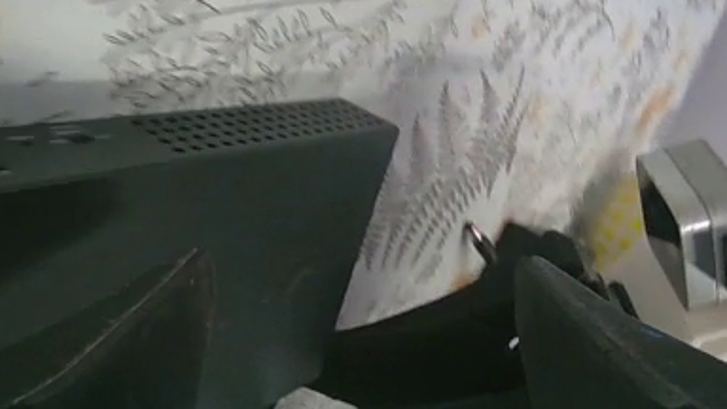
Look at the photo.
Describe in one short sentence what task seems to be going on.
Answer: The gripper seems to be reaching among objects beside a patterned surface, but the exact task isn't clear.
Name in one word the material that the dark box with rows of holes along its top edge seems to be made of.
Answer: Metal
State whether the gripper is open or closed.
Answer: Open
